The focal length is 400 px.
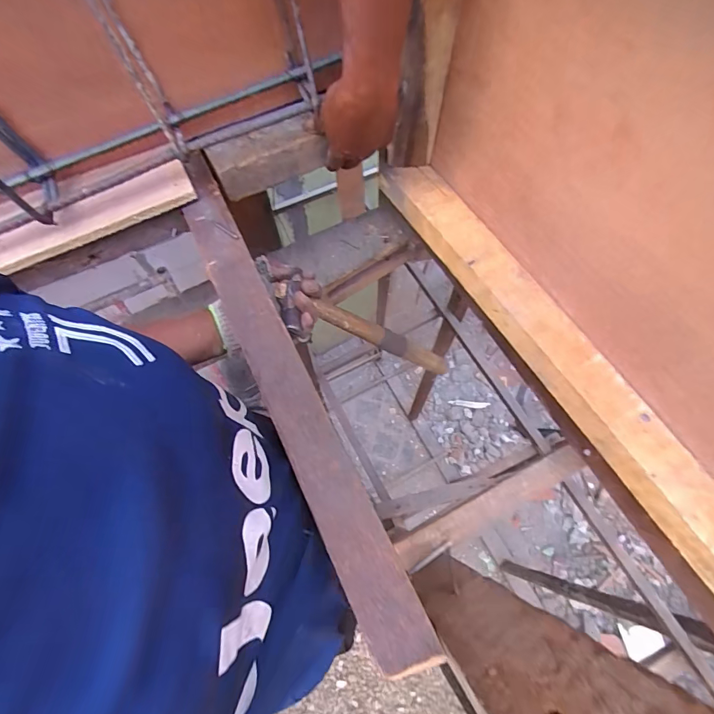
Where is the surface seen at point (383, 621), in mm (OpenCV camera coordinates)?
(19, 194, 299)

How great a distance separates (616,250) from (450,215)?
0.223 metres

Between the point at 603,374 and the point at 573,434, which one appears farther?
the point at 573,434

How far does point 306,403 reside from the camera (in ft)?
1.215

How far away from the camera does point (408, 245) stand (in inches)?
29.30

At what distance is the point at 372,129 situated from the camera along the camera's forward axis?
0.429 m

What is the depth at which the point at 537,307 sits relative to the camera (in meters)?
0.473

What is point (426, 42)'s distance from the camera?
41.8 centimetres

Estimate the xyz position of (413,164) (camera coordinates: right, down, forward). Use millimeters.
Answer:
(81, -278, 579)

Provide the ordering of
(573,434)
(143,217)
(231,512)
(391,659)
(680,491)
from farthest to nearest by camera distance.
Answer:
(573,434)
(143,217)
(680,491)
(391,659)
(231,512)

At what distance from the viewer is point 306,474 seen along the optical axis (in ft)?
1.144

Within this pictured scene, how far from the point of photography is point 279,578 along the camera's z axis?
11.62 inches

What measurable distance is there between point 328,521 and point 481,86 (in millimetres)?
474

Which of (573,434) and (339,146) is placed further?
(573,434)

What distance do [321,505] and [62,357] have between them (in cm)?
22.0

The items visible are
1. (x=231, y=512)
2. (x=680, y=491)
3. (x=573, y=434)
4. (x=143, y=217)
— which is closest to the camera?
(x=231, y=512)

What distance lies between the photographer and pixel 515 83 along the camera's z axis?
15.74 inches

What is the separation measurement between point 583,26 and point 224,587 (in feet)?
1.543

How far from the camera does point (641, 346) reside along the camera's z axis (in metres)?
0.405

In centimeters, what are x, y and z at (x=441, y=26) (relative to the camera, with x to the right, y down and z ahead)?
(8.7, -34.3, 41.2)

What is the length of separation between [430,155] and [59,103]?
1.451 ft

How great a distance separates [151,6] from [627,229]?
51.7 centimetres

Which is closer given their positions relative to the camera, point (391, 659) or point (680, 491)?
point (391, 659)
